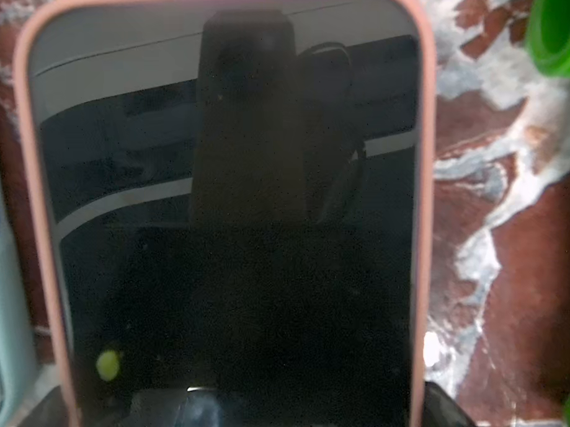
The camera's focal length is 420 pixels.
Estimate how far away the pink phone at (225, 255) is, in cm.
8.4
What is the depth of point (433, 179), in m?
0.088
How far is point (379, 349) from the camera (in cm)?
8.4
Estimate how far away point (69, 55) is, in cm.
7.6
